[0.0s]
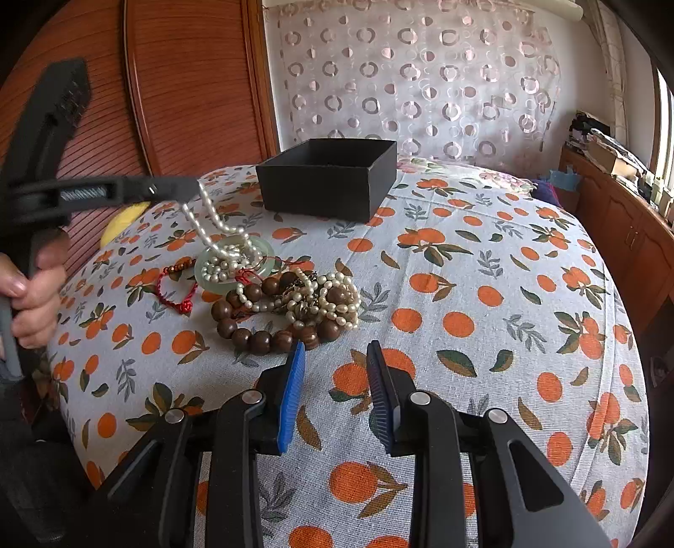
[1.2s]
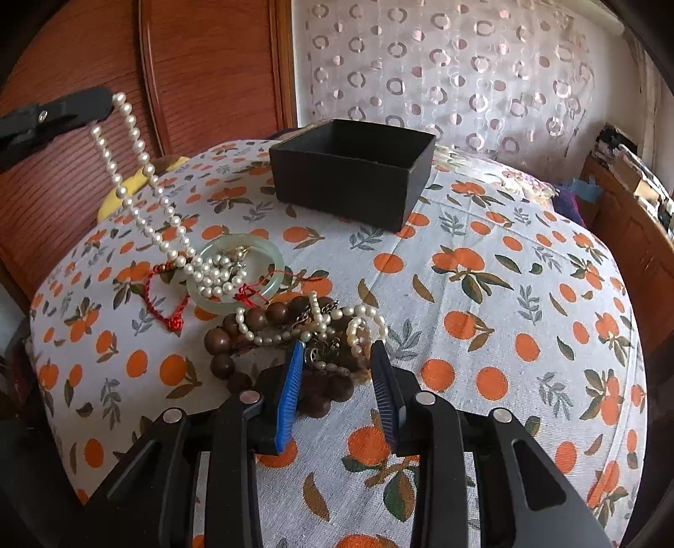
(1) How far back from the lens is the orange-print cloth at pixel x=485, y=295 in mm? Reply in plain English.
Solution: The range from the camera to the orange-print cloth at pixel x=485, y=295 is 162 mm.
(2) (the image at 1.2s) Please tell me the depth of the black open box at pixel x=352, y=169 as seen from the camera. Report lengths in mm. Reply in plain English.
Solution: Along the camera's viewing axis, the black open box at pixel x=352, y=169 is 183 mm out.
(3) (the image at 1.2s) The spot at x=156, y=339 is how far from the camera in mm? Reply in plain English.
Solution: Judging by eye, the spot at x=156, y=339 is 144 mm from the camera.
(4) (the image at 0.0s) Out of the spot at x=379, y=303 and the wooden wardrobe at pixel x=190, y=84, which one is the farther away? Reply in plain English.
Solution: Out of the spot at x=379, y=303 and the wooden wardrobe at pixel x=190, y=84, the one further from the camera is the wooden wardrobe at pixel x=190, y=84.
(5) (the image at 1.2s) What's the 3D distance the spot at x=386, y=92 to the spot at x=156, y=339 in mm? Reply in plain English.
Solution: The Euclidean distance from the spot at x=386, y=92 to the spot at x=156, y=339 measures 2177 mm.
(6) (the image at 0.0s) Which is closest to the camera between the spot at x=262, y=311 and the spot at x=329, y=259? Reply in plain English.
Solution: Comparing how far the spot at x=262, y=311 and the spot at x=329, y=259 are from the camera, the nearer is the spot at x=262, y=311.
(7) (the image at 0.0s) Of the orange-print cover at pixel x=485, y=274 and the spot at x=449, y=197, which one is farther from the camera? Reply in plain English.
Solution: Of the spot at x=449, y=197 and the orange-print cover at pixel x=485, y=274, the more remote from the camera is the spot at x=449, y=197.
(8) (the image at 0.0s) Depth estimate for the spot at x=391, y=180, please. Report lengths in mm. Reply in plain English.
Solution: Looking through the camera, the spot at x=391, y=180 is about 297 mm away.
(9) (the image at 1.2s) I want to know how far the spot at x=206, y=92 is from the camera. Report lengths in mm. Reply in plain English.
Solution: Along the camera's viewing axis, the spot at x=206, y=92 is 722 mm out.
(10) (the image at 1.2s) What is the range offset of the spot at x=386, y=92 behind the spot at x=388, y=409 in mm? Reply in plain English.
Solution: The extra depth of the spot at x=386, y=92 over the spot at x=388, y=409 is 1514 mm.
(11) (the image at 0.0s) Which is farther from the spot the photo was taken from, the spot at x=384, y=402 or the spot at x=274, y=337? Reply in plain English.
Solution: Of the spot at x=384, y=402 and the spot at x=274, y=337, the one with the larger depth is the spot at x=274, y=337.
